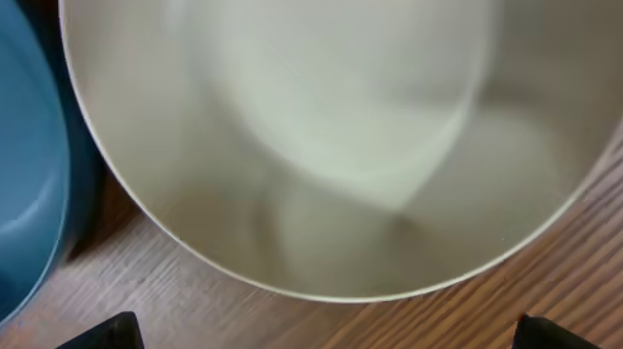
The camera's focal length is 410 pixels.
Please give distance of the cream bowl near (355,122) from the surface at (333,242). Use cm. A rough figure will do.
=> 6 cm or so.
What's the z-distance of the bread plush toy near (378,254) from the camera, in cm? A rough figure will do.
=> I don't see any bread plush toy in this image.
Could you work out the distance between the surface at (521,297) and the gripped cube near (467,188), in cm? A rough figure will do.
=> I can't see the gripped cube here.
